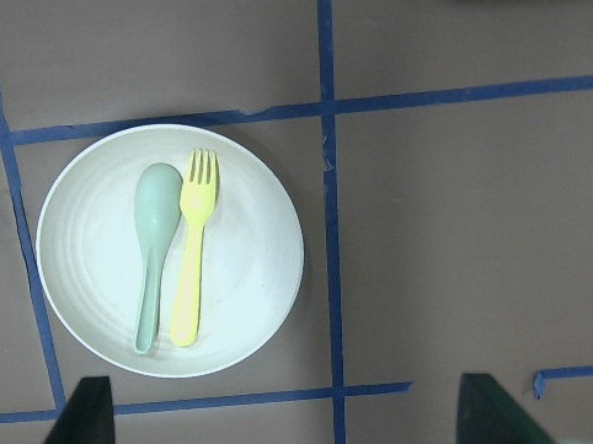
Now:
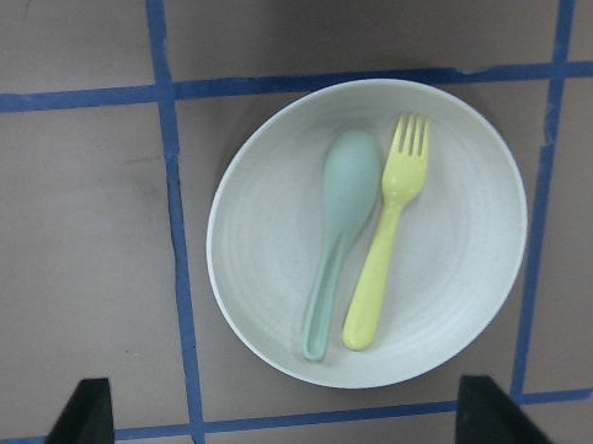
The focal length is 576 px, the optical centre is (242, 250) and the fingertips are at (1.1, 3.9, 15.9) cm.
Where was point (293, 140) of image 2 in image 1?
[106, 173]
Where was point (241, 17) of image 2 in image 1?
[57, 80]
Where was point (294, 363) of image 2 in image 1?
[127, 358]
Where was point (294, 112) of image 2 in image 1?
[96, 151]
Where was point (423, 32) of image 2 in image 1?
[208, 84]
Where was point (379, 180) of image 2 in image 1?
[178, 203]
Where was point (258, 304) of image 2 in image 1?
[96, 308]
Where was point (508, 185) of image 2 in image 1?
[285, 204]
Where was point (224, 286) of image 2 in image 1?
[62, 295]
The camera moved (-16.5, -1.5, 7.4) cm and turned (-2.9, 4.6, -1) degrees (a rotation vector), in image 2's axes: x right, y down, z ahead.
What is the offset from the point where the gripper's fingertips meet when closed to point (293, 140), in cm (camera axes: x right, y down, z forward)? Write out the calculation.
In image 1: (106, 173)
Lens distortion: small
Corrected for the turn = (106, 173) rotated by (2.9, -4.6, 1) degrees = (56, 138)
Shift in x = 56 − 293 = -237 px
Pixels from centre = 56 − 242 = -186 px
Depth = (focal length × move right − pixels from centre × move ahead) / shift = (576 × (-16.5) − (-186) × 7.4) / (-237) = (-9504 − (-1376.4)) / (-237) = -8127.6 / (-237) = 34.3 cm
Right of the camera = (x − centre x) × depth / focal length = (293 − 242) × 34.3 / 576 = 3.0 cm
Down from the camera = (y − centre y) × depth / focal length = (140 − 250) × 34.3 / 576 = -6.6 cm
From the fingertips = (right, down, depth) − fingertips = (3.0, -6.6, 34.3) − (1.1, 3.9, 15.9) = (1.9, -10.5, 18.4) cm
Would the fingertips close on that exact spot? no
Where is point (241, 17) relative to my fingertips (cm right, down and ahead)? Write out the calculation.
In image 1: (57, 80)
Lens distortion: small
Corrected for the turn = (57, 80) rotated by (2.9, -4.6, 1) degrees = (4, 38)
Shift in x = 4 − 241 = -237 px
Pixels from centre = 4 − 242 = -238 px
Depth = (focal length × move right − pixels from centre × move ahead) / shift = (576 × (-16.5) − (-238) × 7.4) / (-237) = (-9504 − (-1761.2)) / (-237) = -7742.8 / (-237) = 32.7 cm
Right of the camera = (x − centre x) × depth / focal length = (241 − 242) × 32.7 / 576 = -0.1 cm
Down from the camera = (y − centre y) × depth / focal length = (17 − 250) × 32.7 / 576 = -13.2 cm
From the fingertips = (right, down, depth) − fingertips = (-0.1, -13.2, 32.7) − (1.1, 3.9, 15.9) = (-1.2, -17.1, 16.8) cm
Would the fingertips close on that exact spot? no
